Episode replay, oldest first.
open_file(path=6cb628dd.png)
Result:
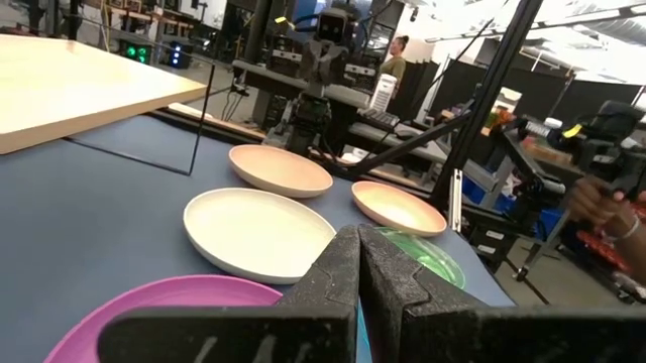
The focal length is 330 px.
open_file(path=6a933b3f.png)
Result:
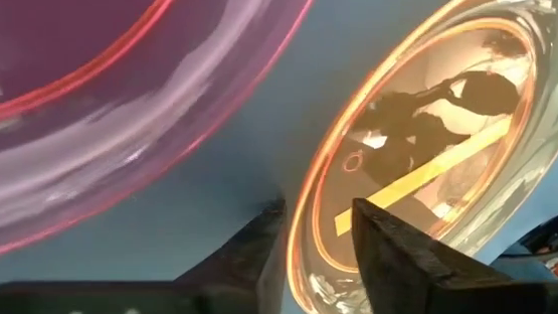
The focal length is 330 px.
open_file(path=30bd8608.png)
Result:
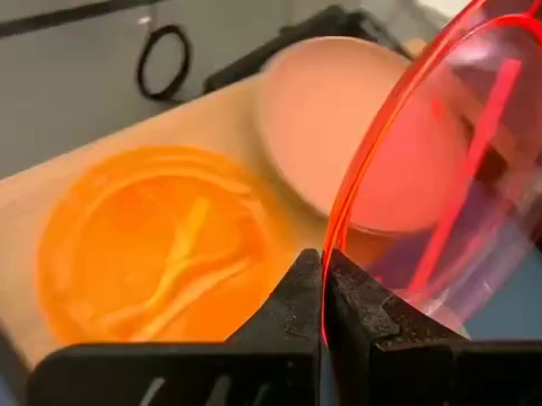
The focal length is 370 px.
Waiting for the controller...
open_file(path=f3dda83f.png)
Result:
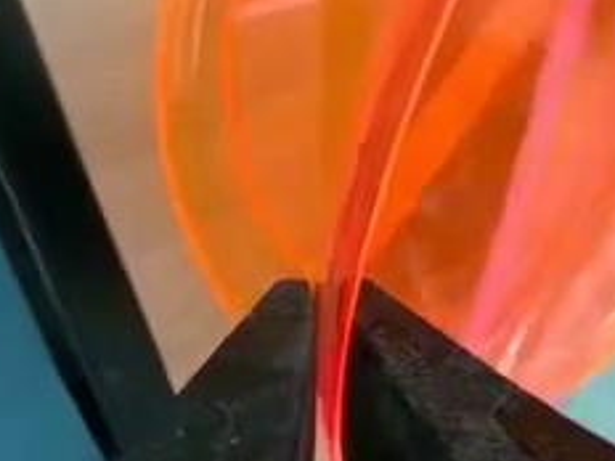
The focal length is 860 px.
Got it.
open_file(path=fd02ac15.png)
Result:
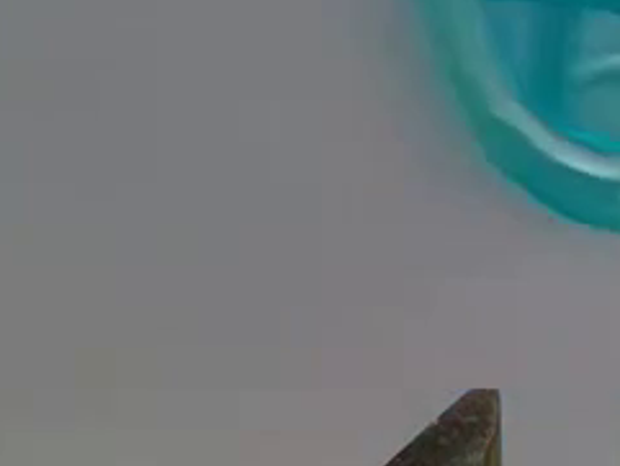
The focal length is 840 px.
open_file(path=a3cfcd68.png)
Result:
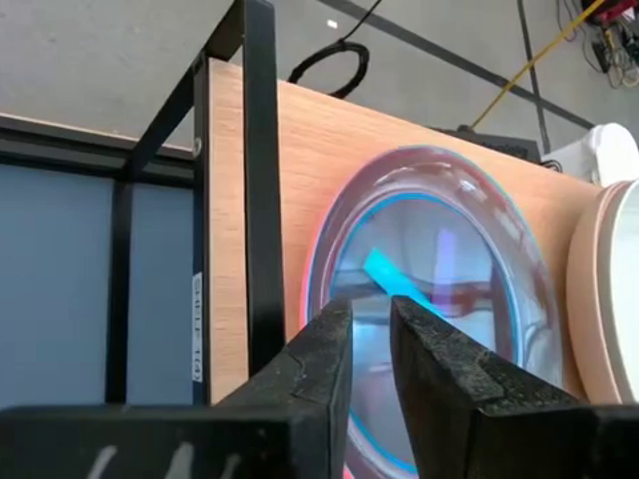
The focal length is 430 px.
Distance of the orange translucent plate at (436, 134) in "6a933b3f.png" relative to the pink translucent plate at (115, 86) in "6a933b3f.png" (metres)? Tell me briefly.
Somewhere around 0.101 m.
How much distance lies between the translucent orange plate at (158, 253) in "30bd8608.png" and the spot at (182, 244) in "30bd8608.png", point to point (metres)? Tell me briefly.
0.016 m or so.
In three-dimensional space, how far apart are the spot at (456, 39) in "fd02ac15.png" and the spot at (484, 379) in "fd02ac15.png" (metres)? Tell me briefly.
Estimated: 0.085 m.
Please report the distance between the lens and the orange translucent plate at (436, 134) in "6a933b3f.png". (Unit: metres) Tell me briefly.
The orange translucent plate at (436, 134) in "6a933b3f.png" sits about 0.114 m away.
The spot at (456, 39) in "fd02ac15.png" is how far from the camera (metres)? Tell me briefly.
About 0.166 m.
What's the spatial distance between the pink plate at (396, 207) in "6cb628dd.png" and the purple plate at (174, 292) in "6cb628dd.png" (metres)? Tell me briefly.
Around 0.486 m, point to point.
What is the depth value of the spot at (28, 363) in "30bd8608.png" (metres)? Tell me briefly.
Roughly 0.184 m.
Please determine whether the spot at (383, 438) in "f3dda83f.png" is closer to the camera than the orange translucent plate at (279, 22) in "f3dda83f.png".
yes
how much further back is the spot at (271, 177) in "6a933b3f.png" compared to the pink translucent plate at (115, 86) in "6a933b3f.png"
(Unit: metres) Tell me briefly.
0.030 m farther.
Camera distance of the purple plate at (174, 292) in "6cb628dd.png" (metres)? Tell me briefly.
I'd say 0.263 m.
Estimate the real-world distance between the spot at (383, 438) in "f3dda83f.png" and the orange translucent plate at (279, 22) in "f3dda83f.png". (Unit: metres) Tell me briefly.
Looks like 0.096 m.
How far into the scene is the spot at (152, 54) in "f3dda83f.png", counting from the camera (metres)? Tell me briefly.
Around 0.152 m.
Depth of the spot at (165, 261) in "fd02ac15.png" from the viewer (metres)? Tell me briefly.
Roughly 0.167 m from the viewpoint.
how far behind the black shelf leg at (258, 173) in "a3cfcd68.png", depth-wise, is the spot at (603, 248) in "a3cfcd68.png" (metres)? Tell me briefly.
About 0.107 m further away.
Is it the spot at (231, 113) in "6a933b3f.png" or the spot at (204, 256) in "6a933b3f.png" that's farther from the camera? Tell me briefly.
I think the spot at (204, 256) in "6a933b3f.png".
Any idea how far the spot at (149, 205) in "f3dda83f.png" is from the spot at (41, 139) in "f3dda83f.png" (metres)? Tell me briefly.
Straight line: 0.031 m.
